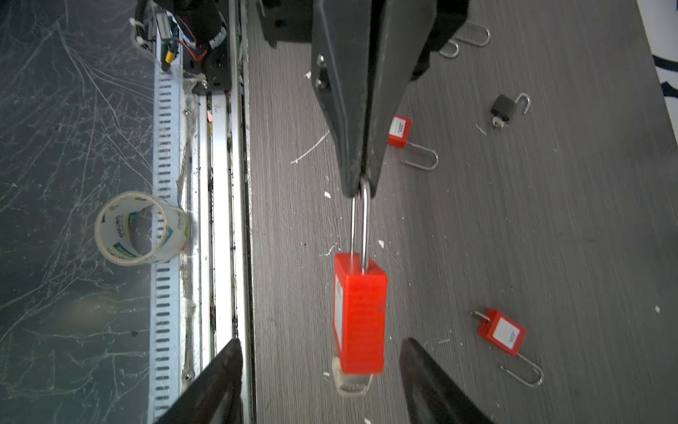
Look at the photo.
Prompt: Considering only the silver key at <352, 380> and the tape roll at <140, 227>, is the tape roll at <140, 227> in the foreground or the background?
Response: The background

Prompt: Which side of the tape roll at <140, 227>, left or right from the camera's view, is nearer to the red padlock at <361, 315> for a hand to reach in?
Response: Right

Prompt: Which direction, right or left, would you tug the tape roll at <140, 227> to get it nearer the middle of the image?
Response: Right

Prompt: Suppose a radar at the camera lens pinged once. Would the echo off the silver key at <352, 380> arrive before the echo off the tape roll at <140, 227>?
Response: Yes

